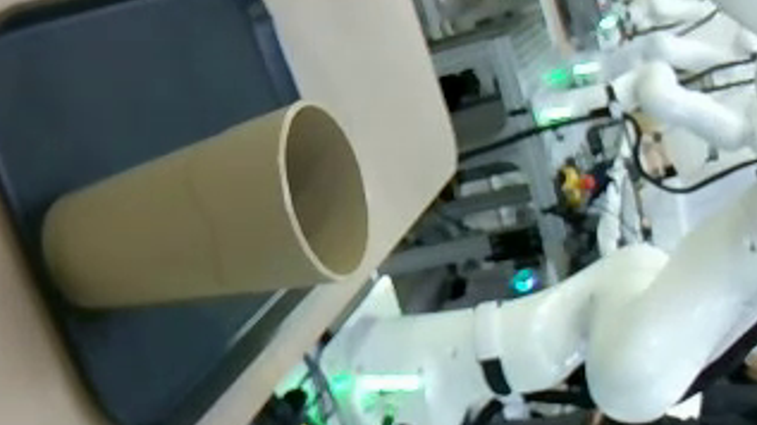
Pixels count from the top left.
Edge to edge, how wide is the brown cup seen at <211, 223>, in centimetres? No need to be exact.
about 7cm

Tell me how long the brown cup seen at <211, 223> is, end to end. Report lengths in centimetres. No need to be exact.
about 17cm

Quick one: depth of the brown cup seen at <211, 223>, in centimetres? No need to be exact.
about 37cm

